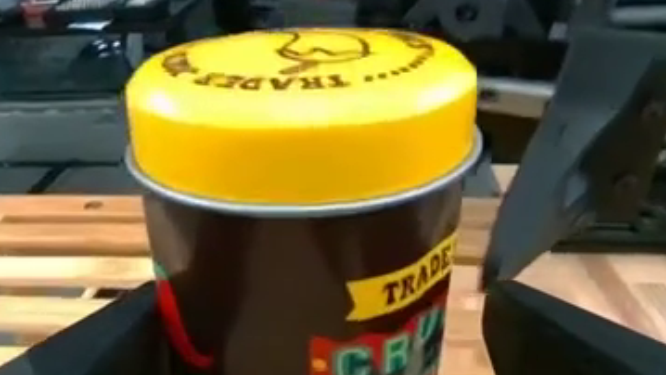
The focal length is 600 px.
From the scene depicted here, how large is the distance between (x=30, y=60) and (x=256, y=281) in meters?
3.806

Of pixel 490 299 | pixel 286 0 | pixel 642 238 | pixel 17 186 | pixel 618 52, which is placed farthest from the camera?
pixel 17 186

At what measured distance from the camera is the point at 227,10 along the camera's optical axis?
208 mm

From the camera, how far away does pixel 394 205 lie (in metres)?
0.074

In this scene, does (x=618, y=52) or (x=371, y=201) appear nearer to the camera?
(x=371, y=201)

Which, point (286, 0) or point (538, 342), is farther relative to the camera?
point (286, 0)

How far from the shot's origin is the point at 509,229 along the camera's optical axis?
4.97 inches

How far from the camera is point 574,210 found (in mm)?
149

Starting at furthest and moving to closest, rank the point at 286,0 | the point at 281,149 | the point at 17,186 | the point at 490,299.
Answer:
the point at 17,186, the point at 286,0, the point at 490,299, the point at 281,149

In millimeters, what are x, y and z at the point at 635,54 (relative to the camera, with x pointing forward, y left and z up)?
(150, -71, 31)

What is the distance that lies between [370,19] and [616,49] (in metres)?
0.071

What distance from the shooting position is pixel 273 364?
82 millimetres

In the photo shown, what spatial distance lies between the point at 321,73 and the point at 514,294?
52mm

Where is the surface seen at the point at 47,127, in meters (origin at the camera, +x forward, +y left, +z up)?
(3.504, 1.738, 0.367)

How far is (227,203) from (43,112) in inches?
160.82

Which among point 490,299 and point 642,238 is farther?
point 642,238

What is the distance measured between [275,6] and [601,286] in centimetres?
39.2

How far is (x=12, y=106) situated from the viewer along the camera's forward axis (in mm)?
3676

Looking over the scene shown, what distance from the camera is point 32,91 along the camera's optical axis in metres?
3.449

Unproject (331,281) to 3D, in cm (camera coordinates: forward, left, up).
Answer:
(7.6, 0.0, -1.2)

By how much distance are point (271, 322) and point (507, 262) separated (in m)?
0.061

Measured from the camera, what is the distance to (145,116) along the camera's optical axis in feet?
0.242

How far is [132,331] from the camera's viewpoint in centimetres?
8.1
